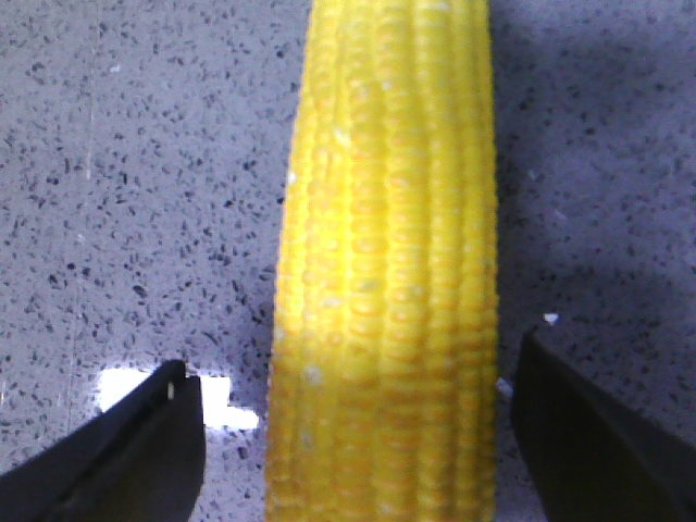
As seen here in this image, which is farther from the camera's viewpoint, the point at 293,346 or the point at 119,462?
the point at 293,346

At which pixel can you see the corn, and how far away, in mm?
(386, 272), 99 mm

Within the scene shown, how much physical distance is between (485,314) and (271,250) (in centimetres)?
7.1

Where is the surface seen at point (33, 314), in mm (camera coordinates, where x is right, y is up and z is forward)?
(-93, -20, 162)

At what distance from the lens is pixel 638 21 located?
0.147m

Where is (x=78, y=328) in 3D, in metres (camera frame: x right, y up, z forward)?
(-0.079, -0.024, 0.160)

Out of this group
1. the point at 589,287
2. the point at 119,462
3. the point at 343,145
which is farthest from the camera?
the point at 589,287

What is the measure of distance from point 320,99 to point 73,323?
105 millimetres

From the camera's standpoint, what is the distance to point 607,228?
0.478 feet

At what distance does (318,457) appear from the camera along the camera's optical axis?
0.101 metres

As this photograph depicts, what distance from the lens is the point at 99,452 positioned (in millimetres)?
78

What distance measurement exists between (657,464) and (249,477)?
0.369ft

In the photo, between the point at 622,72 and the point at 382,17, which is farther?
the point at 622,72

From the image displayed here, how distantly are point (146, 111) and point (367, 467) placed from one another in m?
0.120

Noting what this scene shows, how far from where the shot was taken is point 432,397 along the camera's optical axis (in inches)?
3.85

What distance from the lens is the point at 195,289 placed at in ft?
0.514

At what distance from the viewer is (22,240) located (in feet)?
0.534

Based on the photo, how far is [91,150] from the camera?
0.162 meters
